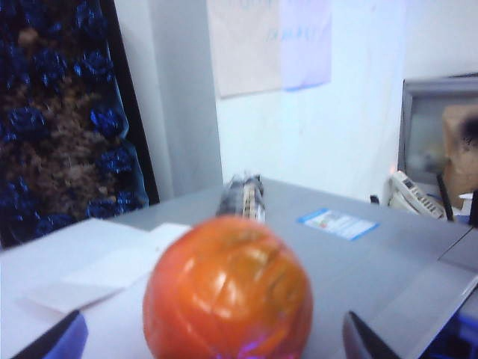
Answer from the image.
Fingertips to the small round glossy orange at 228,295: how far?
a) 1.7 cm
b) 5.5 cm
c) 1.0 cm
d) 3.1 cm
d) 3.1 cm

